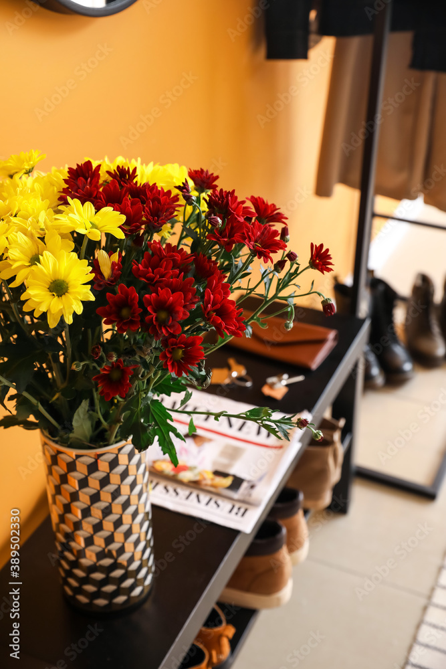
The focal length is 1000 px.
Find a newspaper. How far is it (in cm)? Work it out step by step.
Location: (220, 463)
Opposite edges: (149, 470), (295, 455)
Size in the image = √((295 - 149)² + (470 - 455)²) = 147 px
True size ≈ 22.9 cm
Depth = focal length × true size / size in the image = 1000 × 22.9 / 147 = 155.8 cm
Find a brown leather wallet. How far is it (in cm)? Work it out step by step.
Location: (289, 342)
Opposite edges: (233, 338), (333, 346)
Size in the image = √((333 - 233)² + (346 - 338)²) = 100 px
True size ≈ 18.1 cm
Depth = focal length × true size / size in the image = 1000 × 18.1 / 100 = 181.0 cm
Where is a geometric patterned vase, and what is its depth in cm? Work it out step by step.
Location: (101, 524)
Opposite edges: (89, 451), (114, 609)
Size in the image = √((114 - 89)² + (609 - 451)²) = 160 px
True size ≈ 20.8 cm
Depth = focal length × true size / size in the image = 1000 × 20.8 / 160 = 130.0 cm
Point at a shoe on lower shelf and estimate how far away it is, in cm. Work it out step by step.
Location: (262, 571)
Opposite edges: (247, 608), (281, 524)
Size in the image = √((281 - 247)² + (608 - 524)²) = 91 px
True size ≈ 15.1 cm
Depth = focal length × true size / size in the image = 1000 × 15.1 / 91 = 165.9 cm
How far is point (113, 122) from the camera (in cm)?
152.3
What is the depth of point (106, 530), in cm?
129.0
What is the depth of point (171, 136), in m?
1.673
